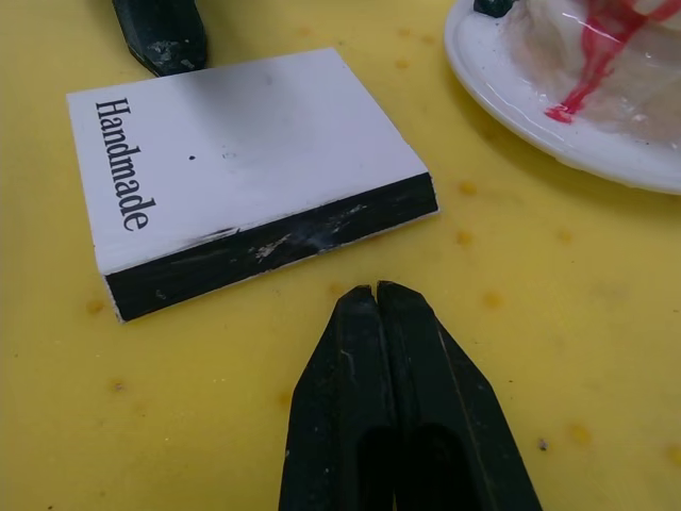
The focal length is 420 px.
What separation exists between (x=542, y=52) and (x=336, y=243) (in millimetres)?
86

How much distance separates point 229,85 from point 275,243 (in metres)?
0.060

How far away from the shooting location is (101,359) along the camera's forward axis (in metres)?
0.090

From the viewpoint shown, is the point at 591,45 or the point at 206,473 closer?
the point at 206,473

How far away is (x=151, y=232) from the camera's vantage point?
0.098 metres

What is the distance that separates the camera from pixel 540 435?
0.283 feet

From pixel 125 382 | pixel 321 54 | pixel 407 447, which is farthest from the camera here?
pixel 321 54

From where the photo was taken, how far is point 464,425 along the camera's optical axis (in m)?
0.060

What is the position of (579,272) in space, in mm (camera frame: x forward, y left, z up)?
(110, -64, -5)

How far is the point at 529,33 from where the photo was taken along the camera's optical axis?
0.419 feet

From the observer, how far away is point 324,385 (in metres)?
0.069

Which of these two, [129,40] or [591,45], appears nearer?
[591,45]

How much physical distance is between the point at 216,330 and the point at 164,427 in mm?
22

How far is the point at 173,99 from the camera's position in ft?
0.410

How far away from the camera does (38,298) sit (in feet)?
0.314

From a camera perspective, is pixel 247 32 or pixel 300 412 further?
pixel 247 32

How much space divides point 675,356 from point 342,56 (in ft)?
0.451

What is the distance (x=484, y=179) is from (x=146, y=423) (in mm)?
109

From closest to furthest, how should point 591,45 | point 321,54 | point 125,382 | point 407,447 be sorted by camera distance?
point 407,447, point 125,382, point 591,45, point 321,54

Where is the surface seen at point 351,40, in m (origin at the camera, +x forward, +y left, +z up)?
(0.161, -0.005, 0.082)

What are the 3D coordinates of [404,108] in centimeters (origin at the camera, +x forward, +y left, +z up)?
(14.1, -2.3, 4.9)

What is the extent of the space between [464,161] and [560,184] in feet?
0.099

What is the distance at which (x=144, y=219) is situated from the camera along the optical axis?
100 mm
